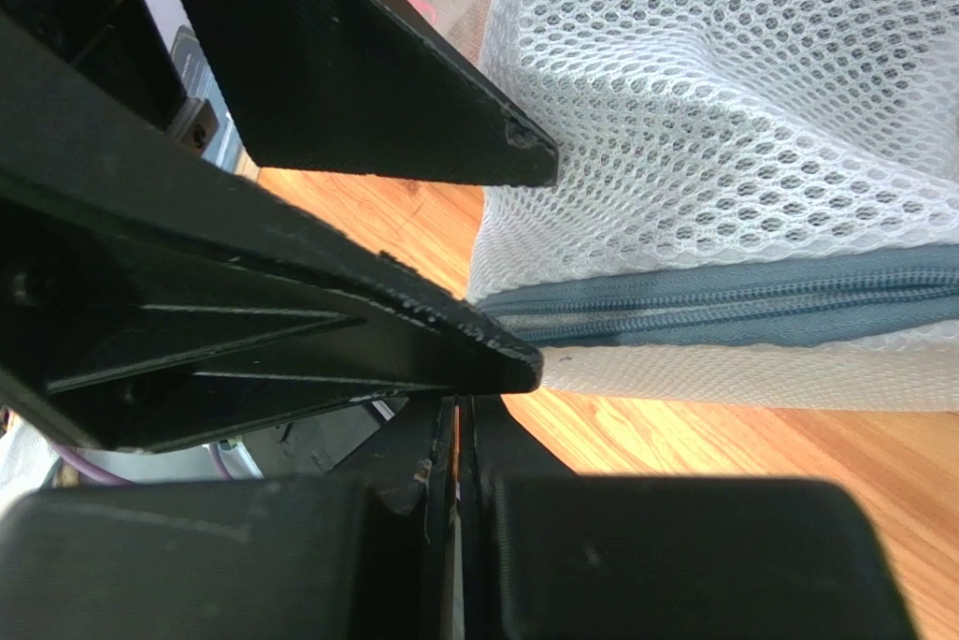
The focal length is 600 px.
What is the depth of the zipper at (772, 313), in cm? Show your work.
Actual span ≈ 1.5 cm
Endpoints: (768, 262), (776, 345)
Span in the image = √((776 - 768)² + (345 - 262)²) = 83 px
Depth = focal length · actual span / span in the image = 600 · 1.5 / 83 = 10.8 cm
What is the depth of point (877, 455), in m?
0.216
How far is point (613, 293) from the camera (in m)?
0.117
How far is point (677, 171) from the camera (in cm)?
11.3
